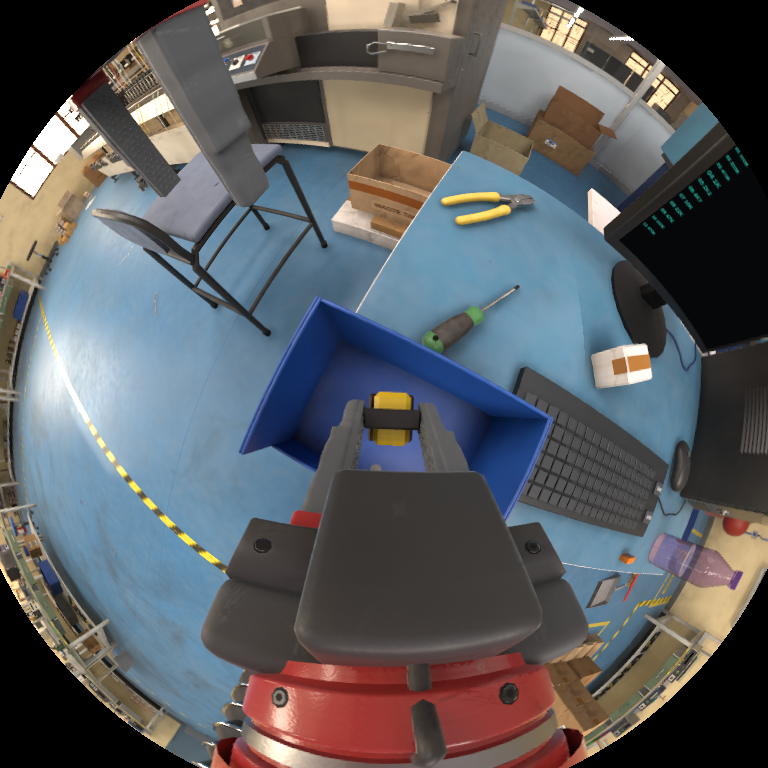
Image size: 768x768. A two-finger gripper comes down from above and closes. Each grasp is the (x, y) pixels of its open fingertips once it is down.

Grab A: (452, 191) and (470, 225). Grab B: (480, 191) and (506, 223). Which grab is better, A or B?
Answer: B

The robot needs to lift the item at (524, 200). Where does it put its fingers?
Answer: [[481, 189], [509, 226]]

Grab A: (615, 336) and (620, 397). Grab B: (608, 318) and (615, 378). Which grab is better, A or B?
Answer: A

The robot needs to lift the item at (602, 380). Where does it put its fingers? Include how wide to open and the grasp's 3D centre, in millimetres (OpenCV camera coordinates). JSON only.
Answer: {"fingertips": [[619, 341], [627, 391]], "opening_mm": 71, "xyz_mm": [334, -25, 246]}

